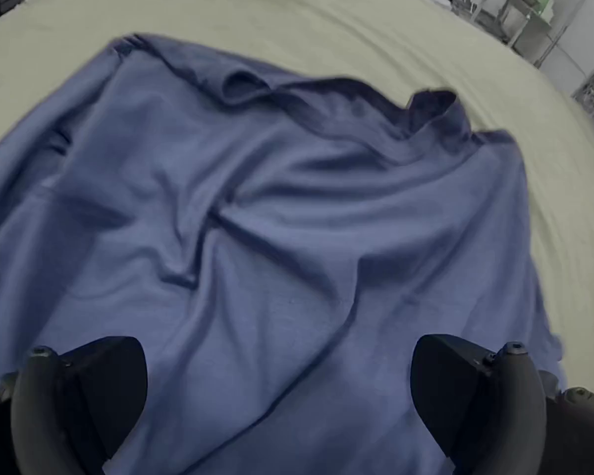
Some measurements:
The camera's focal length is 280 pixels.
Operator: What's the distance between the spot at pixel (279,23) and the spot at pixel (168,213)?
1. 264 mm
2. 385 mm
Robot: 1
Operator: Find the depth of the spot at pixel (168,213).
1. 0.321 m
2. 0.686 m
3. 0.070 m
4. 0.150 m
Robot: 4
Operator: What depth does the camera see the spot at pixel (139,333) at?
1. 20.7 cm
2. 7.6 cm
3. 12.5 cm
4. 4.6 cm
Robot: 3
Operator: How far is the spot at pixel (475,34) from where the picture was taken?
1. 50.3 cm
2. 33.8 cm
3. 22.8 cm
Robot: 1
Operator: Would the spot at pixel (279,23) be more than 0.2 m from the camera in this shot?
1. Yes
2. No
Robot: 1
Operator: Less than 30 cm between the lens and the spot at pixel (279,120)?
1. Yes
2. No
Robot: 1
